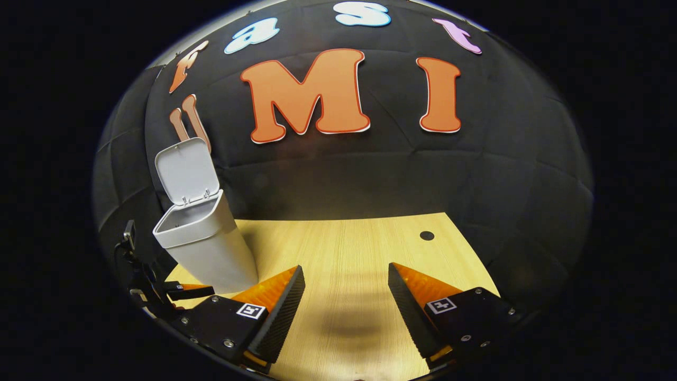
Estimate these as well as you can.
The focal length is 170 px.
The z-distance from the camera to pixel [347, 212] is 62.2 cm.
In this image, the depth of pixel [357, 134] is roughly 44.6 cm.
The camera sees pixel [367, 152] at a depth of 47.7 cm.
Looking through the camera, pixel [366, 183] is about 54.3 cm away.
